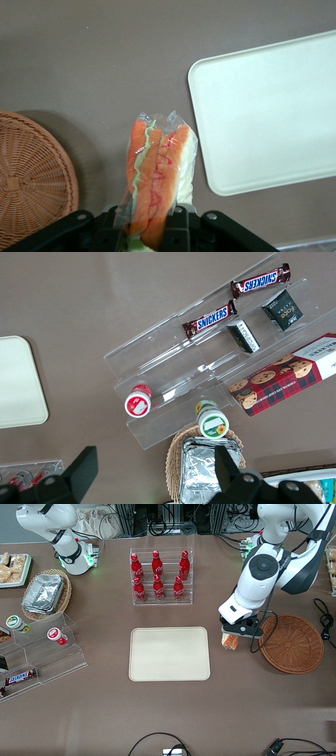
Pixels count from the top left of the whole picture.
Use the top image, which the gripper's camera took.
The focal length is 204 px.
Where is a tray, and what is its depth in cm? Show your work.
Position in the image: (267, 110)
Edges: (260, 46), (286, 184)
Size in pixels = √((286 - 260)² + (184 - 46)²) = 140 px
True size ≈ 27.2 cm
Distance from the camera = focal length · true size / size in pixels = 204 · 27.2 / 140 = 39.6 cm
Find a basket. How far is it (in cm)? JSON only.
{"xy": [31, 178], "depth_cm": 40.1}
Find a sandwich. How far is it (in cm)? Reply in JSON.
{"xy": [156, 172], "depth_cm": 13.4}
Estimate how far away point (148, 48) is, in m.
0.39
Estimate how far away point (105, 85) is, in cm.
39.7
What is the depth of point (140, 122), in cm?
19.6
